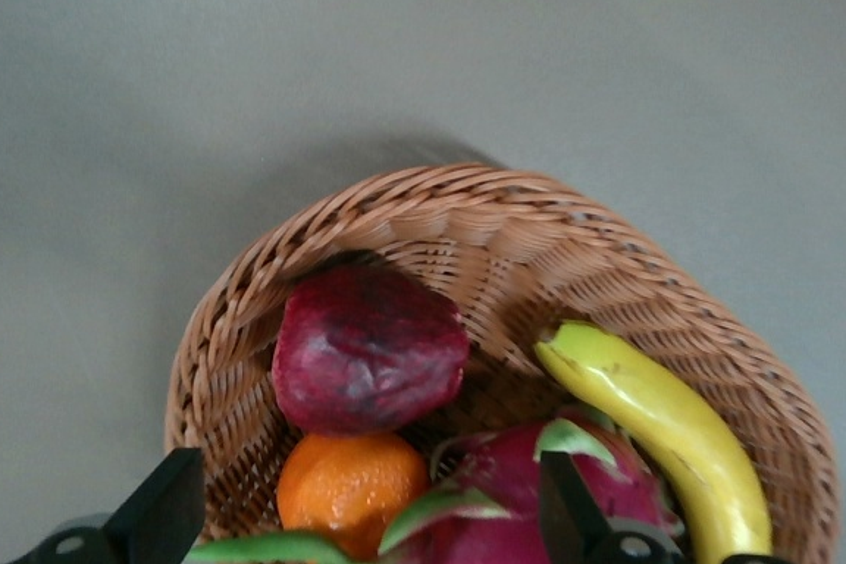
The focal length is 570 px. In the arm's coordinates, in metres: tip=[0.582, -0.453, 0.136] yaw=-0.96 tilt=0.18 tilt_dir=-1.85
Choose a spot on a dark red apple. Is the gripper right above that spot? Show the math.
Dark red apple: pixel (370, 350)
Going straight down, the gripper lands at: (363, 400)
Gap right in the image ≈ 0.004 m
Gap up in the image ≈ 0.019 m
Image right, in the arm's axes = (cos(yaw), sin(yaw)) = (cos(-0.96), sin(-0.96)) = (0.574, -0.819)
Image up, in the arm's axes = (-sin(yaw), cos(yaw)) = (0.819, 0.574)
Move = gap right · image right + gap up · image up = 0.004 · (0.574, -0.819) + 0.019 · (0.819, 0.574) = (0.018, 0.008) m
Target = tip + move = (0.582, -0.453) + (0.018, 0.008) = (0.600, -0.445) m
Length of the move = √(0.018² + 0.008²) = 0.01970 m
Lined up (within 0.02 m)? 0.01970 < 0.02, so yes
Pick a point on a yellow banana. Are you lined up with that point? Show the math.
Yellow banana: pixel (605, 372)
Going straight down, the gripper lands at: (363, 400)
Gap right in the image ≈ 0.113 m
Gap up in the image ≈ -0.011 m (measured in the arm's xy plane; from this camera angle, the point appears above the landing spot)
Image right, in the arm's axes = (cos(yaw), sin(yaw)) = (cos(-0.96), sin(-0.96)) = (0.574, -0.819)
Image up, in the arm's axes = (-sin(yaw), cos(yaw)) = (0.819, 0.574)
Move = gap right · image right + gap up · image up = 0.113 · (0.574, -0.819) + (-0.011) · (0.819, 0.574) = (0.056, -0.099) m
Target = tip + move = (0.582, -0.453) + (0.056, -0.099) = (0.638, -0.552) m
Length of the move = √(0.056² + (-0.099)²) = 0.114 m
Lined up (within 0.02 m)? 0.114 ≥ 0.02, so no
